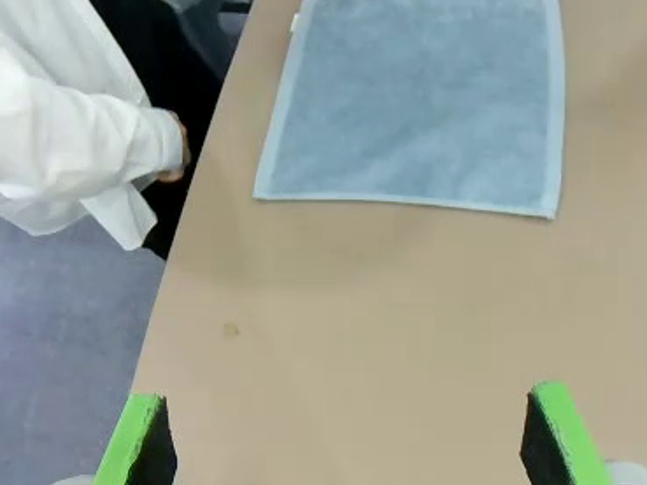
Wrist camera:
[request] Say which is more distant from the camera: the towel at pixel x=421, y=95 or point x=526, y=365.
[reply] The towel at pixel x=421, y=95 is further.
[request] From this vantage point, how far off is point x=590, y=216? Measure in centimetres.
[reply] Point x=590, y=216 sits about 63.6 cm away.
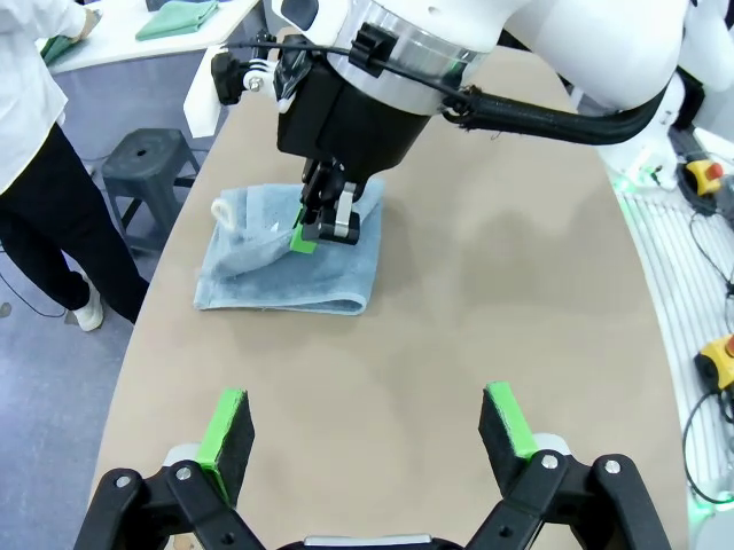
[request] From this vantage point, how far off is point x=446, y=360? Measure in centimetres.
[reply] Point x=446, y=360 sits about 38.9 cm away.
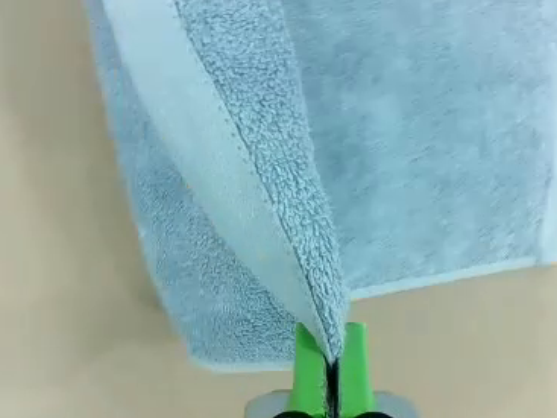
[request] From this vantage point, how far off is the raised towel at pixel x=430, y=47? Measure in centimetres.
[reply] The raised towel at pixel x=430, y=47 sits about 22.0 cm away.
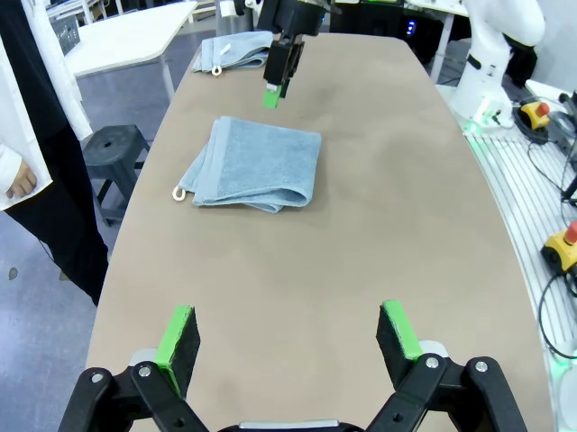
[request] From this vantage point, how far off is the folded towel at pixel x=252, y=165? Measure in centimetres.
[reply] The folded towel at pixel x=252, y=165 sits about 51.4 cm away.
